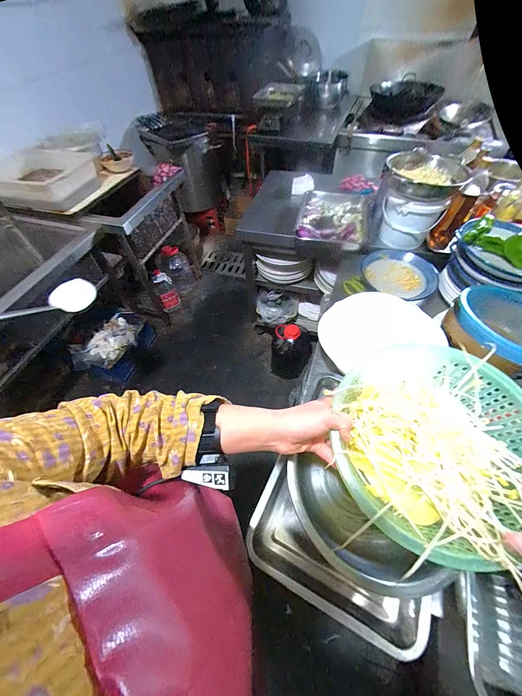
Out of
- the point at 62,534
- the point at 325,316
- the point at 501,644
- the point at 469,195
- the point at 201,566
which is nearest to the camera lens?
the point at 62,534

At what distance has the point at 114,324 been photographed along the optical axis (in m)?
1.64

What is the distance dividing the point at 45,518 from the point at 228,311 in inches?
64.96

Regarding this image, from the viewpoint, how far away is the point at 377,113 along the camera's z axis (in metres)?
2.03

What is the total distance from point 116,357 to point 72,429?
141.4 cm

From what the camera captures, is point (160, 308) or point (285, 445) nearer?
point (285, 445)

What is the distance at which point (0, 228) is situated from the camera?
1.22 meters

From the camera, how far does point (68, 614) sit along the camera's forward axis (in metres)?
0.14

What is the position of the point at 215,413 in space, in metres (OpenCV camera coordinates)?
(-0.058, 0.083, 0.334)

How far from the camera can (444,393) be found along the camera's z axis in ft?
1.25

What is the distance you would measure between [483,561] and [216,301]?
1757 millimetres

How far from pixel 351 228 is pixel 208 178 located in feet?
5.54

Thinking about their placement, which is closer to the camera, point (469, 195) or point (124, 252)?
point (469, 195)

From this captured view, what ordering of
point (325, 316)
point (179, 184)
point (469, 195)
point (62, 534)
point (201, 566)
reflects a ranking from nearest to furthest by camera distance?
point (62, 534) → point (201, 566) → point (325, 316) → point (469, 195) → point (179, 184)

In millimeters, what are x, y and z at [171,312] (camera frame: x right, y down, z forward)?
(-658, -258, 1917)

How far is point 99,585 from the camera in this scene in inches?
6.22

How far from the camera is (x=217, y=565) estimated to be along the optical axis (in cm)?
26.3

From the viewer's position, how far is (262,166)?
7.148ft

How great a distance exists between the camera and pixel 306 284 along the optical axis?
1.42 meters

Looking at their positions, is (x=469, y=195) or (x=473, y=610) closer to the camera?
(x=473, y=610)

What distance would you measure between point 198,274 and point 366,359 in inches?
79.87

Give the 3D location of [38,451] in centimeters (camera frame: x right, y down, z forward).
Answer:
(-18.9, 8.8, 22.3)

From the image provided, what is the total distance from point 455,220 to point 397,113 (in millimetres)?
1646
